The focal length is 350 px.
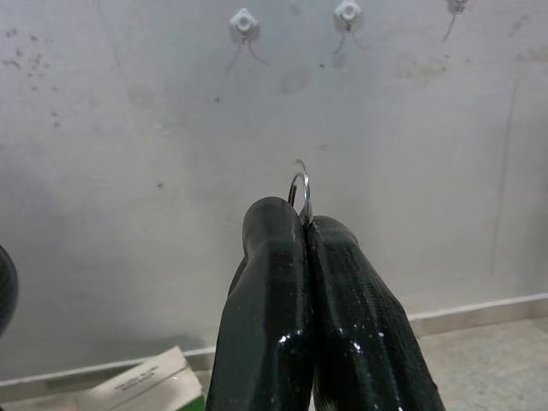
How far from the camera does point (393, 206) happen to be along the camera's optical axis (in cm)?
91.0

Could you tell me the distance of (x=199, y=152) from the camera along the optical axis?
0.827 metres

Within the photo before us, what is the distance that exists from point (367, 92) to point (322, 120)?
11.9cm

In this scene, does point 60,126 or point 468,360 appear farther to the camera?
point 468,360

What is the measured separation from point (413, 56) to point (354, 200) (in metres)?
0.356

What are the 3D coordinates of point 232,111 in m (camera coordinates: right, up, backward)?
(-0.097, 0.204, -0.802)

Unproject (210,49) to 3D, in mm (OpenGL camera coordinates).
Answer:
(-139, 325, -754)

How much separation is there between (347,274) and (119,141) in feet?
2.759

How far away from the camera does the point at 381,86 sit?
31.66 inches

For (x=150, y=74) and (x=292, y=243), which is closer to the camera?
(x=292, y=243)

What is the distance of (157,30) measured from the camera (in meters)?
0.737

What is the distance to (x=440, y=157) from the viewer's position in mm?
868

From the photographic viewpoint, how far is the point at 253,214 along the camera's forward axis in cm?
9.4

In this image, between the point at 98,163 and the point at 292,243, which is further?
the point at 98,163

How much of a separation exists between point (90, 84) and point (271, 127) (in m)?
0.404

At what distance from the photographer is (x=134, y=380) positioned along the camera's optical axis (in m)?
0.891

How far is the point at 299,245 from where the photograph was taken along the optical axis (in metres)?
0.074

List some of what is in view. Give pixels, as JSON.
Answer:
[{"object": "key ring", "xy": [301, 189]}]
